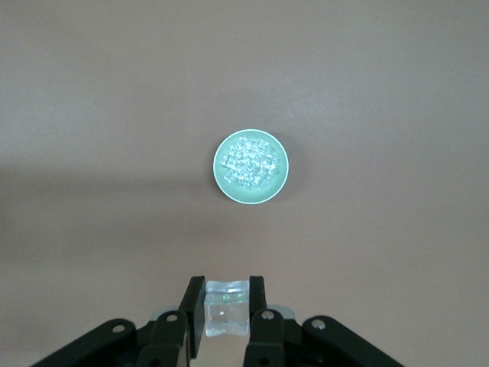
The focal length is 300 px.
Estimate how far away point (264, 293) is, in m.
0.141
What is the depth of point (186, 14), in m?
0.537
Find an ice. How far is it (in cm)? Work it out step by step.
Position in the image: (226, 302)
Edges: (226, 282), (226, 333)
Span in the image = 333 − 282 = 51 px
True span ≈ 2.6 cm
Depth = focal length × true span ÷ span in the image = 300 × 2.6 ÷ 51 = 15.3 cm
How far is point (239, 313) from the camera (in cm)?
14.8
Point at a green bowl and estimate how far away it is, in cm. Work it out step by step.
Position in the image: (241, 195)
Edges: (213, 166), (288, 166)
Span in the image = 288 − 213 = 75 px
True span ≈ 13.6 cm
Depth = focal length × true span ÷ span in the image = 300 × 13.6 ÷ 75 = 54.4 cm
